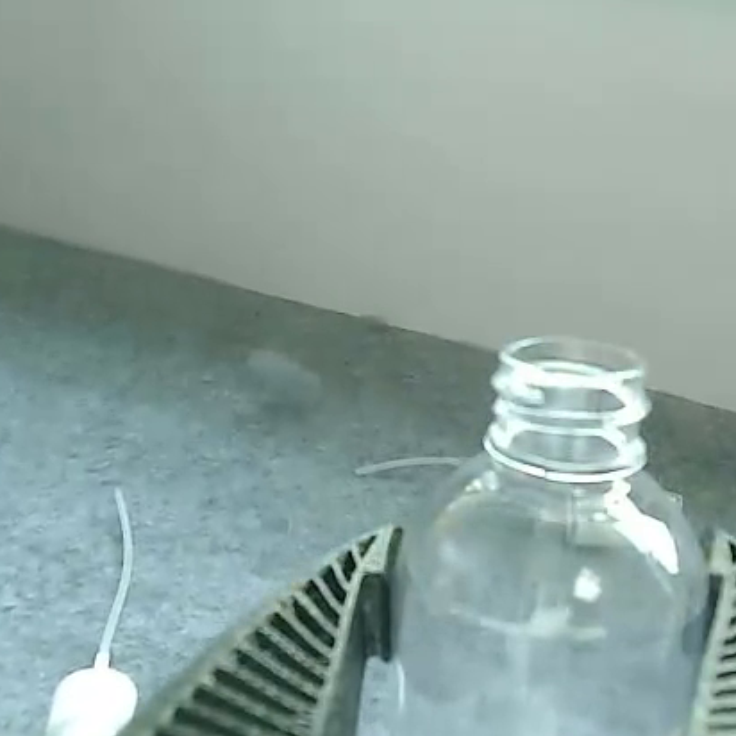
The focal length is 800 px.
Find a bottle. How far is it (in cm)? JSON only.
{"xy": [549, 579], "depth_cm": 10.6}
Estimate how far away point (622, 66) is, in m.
0.41
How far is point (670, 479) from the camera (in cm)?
39.2
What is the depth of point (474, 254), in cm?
48.2
